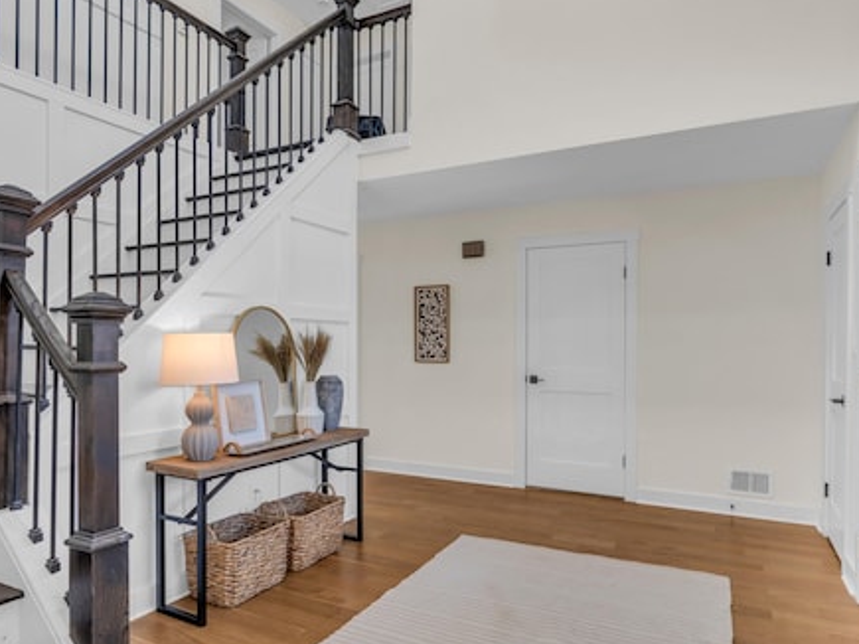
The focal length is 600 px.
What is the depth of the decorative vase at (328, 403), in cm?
348.6
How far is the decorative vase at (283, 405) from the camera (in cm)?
337.7
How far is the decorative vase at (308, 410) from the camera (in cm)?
337.8
